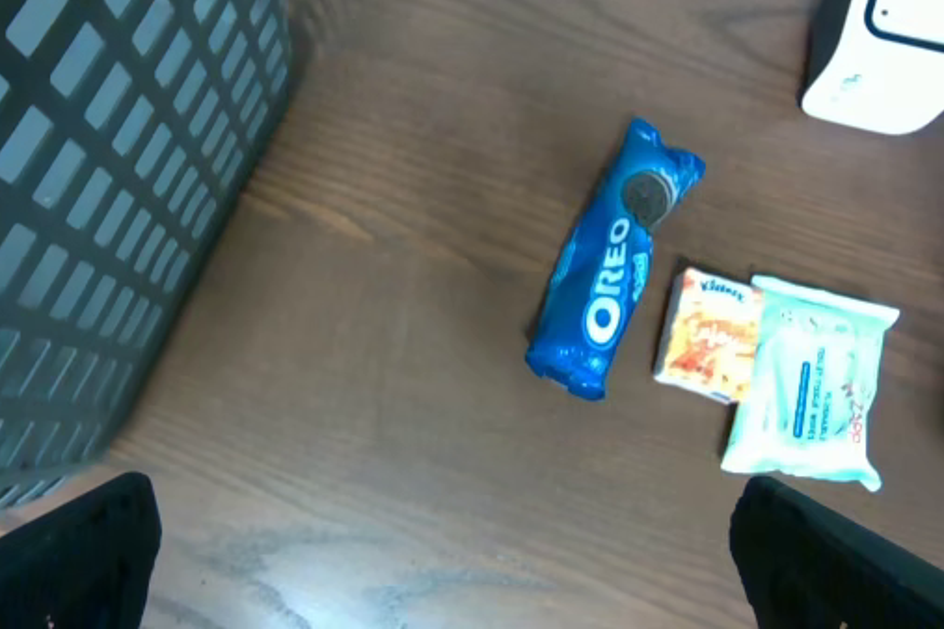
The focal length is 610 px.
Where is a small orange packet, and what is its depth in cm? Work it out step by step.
Position in the image: (717, 306)
Endpoints: (698, 392), (726, 280)
Size in the image = √((726 − 698)² + (392 − 280)²) = 115 px
Actual size ≈ 7.1 cm
Distance = focal length × actual size / size in the image = 610 × 7.1 / 115 = 37.7 cm
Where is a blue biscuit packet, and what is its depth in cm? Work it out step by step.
Position in the image: (600, 274)
Endpoints: (569, 240), (647, 275)
Size in the image = √((647 − 569)² + (275 − 240)²) = 85 px
Actual size ≈ 5.6 cm
Distance = focal length × actual size / size in the image = 610 × 5.6 / 85 = 40.2 cm
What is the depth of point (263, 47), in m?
0.352
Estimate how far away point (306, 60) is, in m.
0.455
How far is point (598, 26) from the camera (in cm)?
46.4
